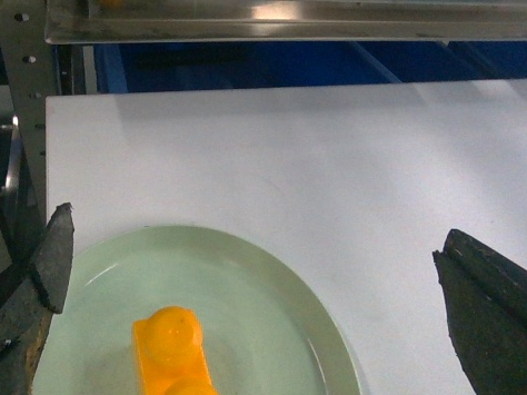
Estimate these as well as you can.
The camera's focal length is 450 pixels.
For a straight-on approach to the green plate, what lateral and vertical repositioning does the gripper need first?
A: 2.6 cm right and 15.7 cm up
B: 2.6 cm left and 15.7 cm down
C: 2.6 cm left and 15.7 cm up
D: 2.6 cm right and 15.7 cm down
D

How far is the orange-yellow two-stud block from the fingertips, broken down into sideways, up-down and forward-back?
A: 2.6 cm left, 10.9 cm down and 4.2 cm forward
B: 2.6 cm right, 10.9 cm up and 4.2 cm forward
C: 2.6 cm right, 10.9 cm down and 4.2 cm forward
D: 2.6 cm left, 10.9 cm up and 4.2 cm forward
A

What advance is still needed to bring the fingertips level with the green plate?
A: 8.9 cm
B: 4.7 cm
A

